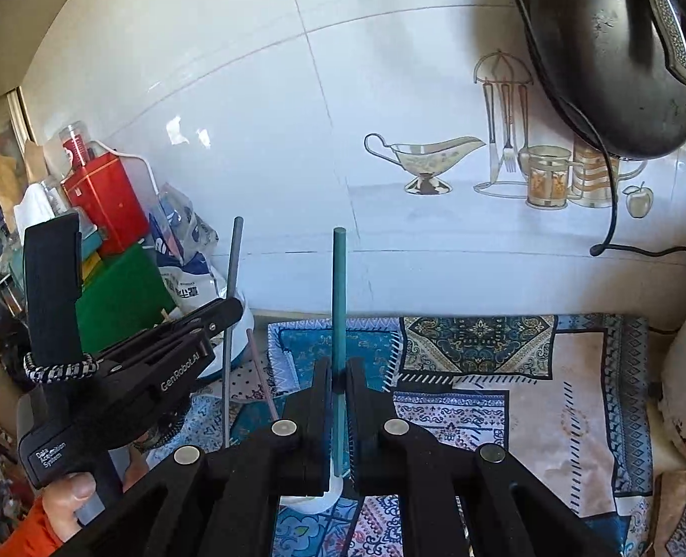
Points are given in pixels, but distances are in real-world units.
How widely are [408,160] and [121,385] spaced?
33.2 cm

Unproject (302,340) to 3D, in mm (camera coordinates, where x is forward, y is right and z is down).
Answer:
(542, -71, 110)

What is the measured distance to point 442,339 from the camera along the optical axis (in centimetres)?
45.6

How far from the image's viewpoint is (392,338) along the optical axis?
0.49 meters

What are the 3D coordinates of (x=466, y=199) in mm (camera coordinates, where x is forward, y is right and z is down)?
(329, 143, -92)

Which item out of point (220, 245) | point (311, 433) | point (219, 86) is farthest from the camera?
point (220, 245)

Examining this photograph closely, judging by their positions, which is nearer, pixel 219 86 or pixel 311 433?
pixel 311 433

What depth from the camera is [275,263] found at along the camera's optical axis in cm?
49.0

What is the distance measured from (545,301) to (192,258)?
0.49 meters

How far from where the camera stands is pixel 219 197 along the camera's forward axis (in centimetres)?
43.7

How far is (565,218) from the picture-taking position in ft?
0.96

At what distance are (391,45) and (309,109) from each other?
120 mm

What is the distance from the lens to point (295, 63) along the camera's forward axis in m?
0.28

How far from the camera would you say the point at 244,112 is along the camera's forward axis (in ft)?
1.11

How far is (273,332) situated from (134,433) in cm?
43.0

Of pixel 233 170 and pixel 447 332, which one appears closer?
pixel 233 170

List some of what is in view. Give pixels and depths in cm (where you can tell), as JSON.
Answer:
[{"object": "white cup", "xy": [326, 498]}, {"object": "green chopstick", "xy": [339, 290]}, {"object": "patterned cloth", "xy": [491, 386], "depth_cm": 38.3}, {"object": "grey chopstick", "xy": [234, 280]}]

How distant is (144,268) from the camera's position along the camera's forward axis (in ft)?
1.65
